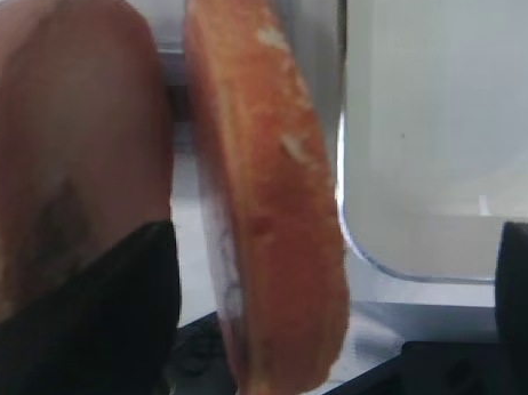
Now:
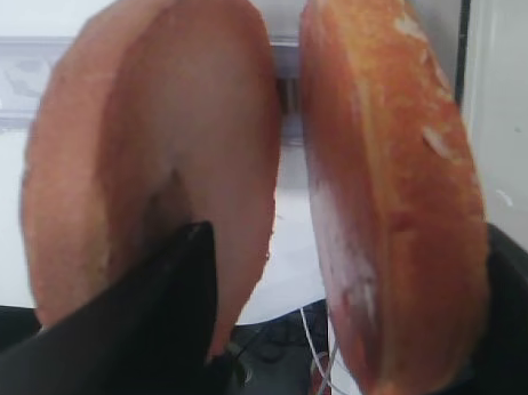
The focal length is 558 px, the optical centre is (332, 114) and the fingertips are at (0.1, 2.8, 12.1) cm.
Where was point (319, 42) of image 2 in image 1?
[191, 51]
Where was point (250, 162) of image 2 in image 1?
[143, 171]
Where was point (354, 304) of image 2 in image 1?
[230, 308]
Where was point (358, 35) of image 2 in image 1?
[220, 45]
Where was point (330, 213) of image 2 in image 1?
[212, 220]
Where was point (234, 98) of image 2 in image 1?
[123, 107]
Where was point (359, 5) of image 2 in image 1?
[224, 15]
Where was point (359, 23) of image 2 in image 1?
[222, 33]
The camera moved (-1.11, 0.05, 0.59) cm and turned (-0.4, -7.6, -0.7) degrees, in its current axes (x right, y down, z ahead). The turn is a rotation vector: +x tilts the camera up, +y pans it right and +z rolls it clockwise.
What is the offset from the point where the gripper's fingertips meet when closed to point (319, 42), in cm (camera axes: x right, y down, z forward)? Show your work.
In image 1: (191, 51)
Lens distortion: small
Corrected for the turn = (191, 51) rotated by (0.4, 7.6, 0.7) degrees = (268, 47)
Disparity in x = 268 - 319 = -51 px
Pixels from centre = 268 - 332 = -64 px
Depth = (focal length × move right - pixels from centre × move ahead) / disparity = (558 × (-1.11) - (-64) × 0.59) / (-51) = (-619.38 - (-37.76)) / (-51) = -581.62 / (-51) = 11.4 cm
Right of the camera = (x - centre x) × depth / focal length = (319 - 332) × 11.4 / 558 = -0.3 cm
Down from the camera = (y - centre y) × depth / focal length = (42 - 114) × 11.4 / 558 = -1.5 cm
From the fingertips = (right, down, depth) - fingertips = (-0.3, -1.5, 11.4) - (0.1, 2.8, 12.1) = (-0.4, -4.3, -0.7) cm
Between the fingers? no
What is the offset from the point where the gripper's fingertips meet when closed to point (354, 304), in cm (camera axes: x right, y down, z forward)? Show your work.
In image 1: (230, 308)
Lens distortion: small
Corrected for the turn = (230, 308) rotated by (0.4, 7.6, 0.7) degrees = (303, 300)
Disparity in x = 303 - 354 = -51 px
Pixels from centre = 303 - 332 = -29 px
Depth = (focal length × move right - pixels from centre × move ahead) / disparity = (558 × (-1.11) - (-29) × 0.59) / (-51) = (-619.38 - (-17.11)) / (-51) = -602.27 / (-51) = 11.8 cm
Right of the camera = (x - centre x) × depth / focal length = (354 - 332) × 11.8 / 558 = 0.5 cm
Down from the camera = (y - centre y) × depth / focal length = (304 - 114) × 11.8 / 558 = 4.0 cm
From the fingertips = (right, down, depth) - fingertips = (0.5, 4.0, 11.8) - (0.1, 2.8, 12.1) = (0.4, 1.2, -0.3) cm
Between the fingers? yes
